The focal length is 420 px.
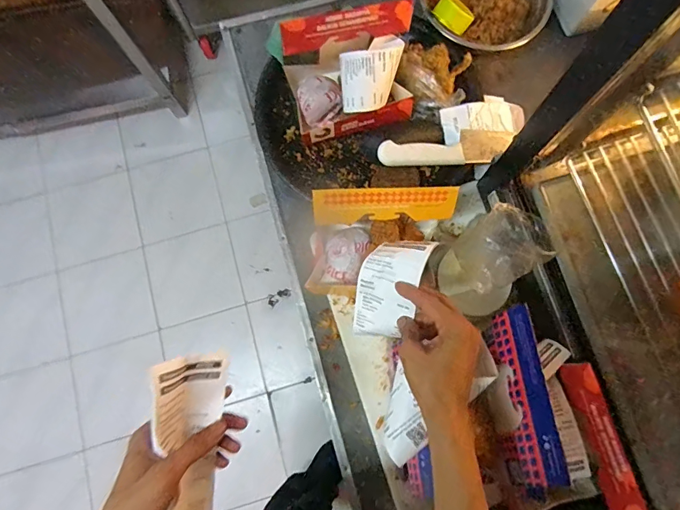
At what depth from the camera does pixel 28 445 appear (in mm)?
1378

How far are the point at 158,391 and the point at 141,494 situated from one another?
3.16 inches

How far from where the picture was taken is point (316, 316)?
0.629 metres

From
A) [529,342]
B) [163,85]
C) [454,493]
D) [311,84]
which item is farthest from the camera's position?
[163,85]

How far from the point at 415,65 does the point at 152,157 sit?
1171 millimetres

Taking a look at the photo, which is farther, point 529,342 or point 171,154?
point 171,154

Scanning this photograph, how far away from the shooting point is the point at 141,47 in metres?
1.410

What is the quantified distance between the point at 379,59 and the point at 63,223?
1.367 m

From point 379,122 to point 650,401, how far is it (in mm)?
497

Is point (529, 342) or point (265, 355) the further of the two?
point (265, 355)

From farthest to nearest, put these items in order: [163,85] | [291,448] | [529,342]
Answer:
[163,85] > [291,448] > [529,342]

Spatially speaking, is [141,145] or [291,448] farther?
[141,145]

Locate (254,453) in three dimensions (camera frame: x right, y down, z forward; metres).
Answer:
(-0.260, 0.604, 1.314)

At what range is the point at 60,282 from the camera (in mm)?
1485

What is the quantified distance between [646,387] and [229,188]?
129.4cm

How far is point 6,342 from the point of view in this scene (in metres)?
1.483

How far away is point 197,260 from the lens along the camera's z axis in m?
1.467

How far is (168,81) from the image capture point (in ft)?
4.867

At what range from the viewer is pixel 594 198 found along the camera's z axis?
1.671 feet

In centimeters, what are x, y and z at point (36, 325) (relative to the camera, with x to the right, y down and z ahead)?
(-103.9, 23.9, 148.5)

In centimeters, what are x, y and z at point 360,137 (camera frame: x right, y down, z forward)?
(3.2, -18.2, 65.2)

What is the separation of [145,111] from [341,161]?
1187 mm

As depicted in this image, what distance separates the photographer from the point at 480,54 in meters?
0.706
